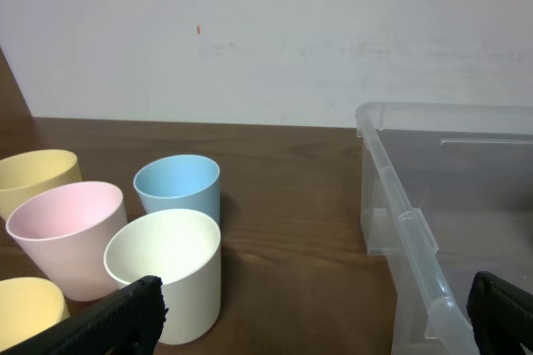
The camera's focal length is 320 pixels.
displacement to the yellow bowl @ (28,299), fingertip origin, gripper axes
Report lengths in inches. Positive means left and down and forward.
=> [7.0, 3.3, 2.9]
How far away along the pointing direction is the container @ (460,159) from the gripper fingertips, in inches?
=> 9.9
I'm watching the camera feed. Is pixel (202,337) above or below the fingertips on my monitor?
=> Below
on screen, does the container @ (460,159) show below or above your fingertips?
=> Above
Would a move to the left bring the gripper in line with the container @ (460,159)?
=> No
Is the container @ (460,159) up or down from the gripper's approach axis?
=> down
